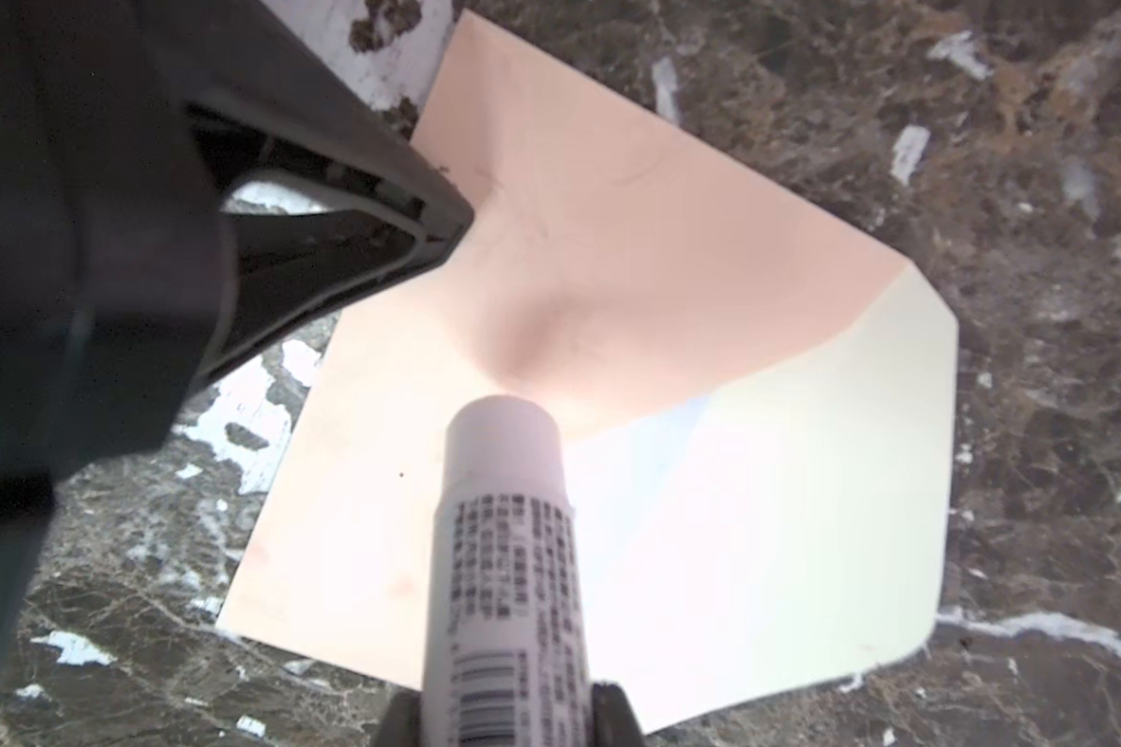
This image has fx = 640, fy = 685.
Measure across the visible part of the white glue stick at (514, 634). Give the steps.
Physical span ≈ 2.2 cm
Edge pixels: (428, 634), (582, 634)
Apparent span = 582 − 428 = 154 px
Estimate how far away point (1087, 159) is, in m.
0.138
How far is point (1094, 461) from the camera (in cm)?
16.9
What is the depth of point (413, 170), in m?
0.104
